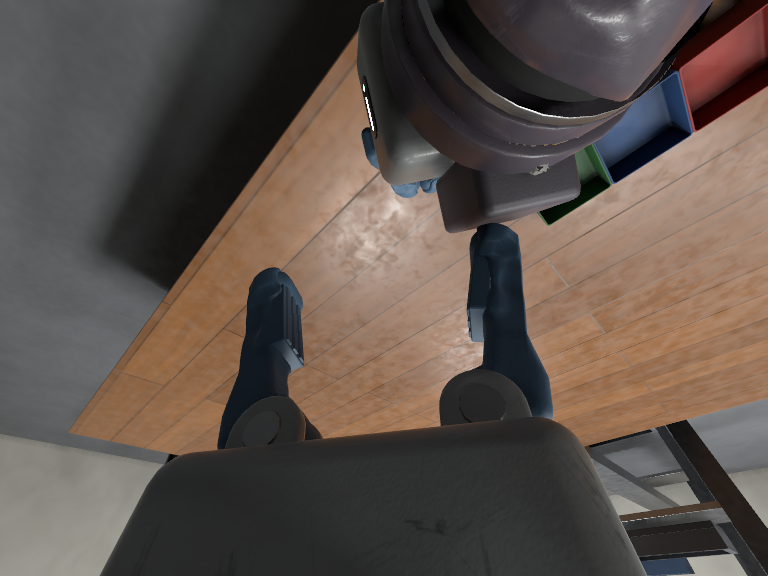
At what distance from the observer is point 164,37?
105.9 centimetres

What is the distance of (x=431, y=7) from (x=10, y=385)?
4.27 meters

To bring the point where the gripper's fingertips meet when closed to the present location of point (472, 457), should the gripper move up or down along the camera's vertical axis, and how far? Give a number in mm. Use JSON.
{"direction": "down", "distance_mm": 32}

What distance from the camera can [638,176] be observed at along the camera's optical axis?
0.57m

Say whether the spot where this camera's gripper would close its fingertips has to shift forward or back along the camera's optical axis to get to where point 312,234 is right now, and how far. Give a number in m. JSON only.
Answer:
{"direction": "forward", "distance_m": 0.519}

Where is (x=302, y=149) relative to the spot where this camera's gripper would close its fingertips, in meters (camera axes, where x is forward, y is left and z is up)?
(0.399, 0.139, 0.232)

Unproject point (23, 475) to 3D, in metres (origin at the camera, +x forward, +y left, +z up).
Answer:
(3.292, 3.944, -2.051)

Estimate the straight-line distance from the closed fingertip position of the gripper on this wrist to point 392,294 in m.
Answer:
0.65

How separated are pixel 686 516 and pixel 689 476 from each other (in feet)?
8.44

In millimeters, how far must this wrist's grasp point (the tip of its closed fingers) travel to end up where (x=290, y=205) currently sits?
528

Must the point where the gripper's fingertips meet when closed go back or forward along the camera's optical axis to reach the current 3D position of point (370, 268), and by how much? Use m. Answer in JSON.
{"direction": "forward", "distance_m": 0.589}

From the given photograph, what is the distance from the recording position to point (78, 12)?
3.311ft

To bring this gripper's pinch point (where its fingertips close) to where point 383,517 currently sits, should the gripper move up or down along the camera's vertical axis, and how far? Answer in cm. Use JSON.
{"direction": "down", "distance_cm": 3.8}

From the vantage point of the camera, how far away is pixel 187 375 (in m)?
1.02

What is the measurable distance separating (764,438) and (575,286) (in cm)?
615.2

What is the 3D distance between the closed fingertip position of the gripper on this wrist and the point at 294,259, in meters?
0.60

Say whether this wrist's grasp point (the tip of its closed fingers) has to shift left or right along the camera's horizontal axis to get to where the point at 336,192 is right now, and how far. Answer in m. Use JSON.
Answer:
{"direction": "left", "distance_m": 0.089}

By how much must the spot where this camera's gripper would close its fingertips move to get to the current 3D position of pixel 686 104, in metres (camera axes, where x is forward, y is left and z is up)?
(0.327, -0.453, 0.266)

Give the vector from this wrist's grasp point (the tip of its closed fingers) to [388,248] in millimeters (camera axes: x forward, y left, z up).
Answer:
(550, -12, 80)

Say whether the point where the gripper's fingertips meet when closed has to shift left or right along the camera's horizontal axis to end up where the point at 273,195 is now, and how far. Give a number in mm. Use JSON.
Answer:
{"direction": "left", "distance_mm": 211}
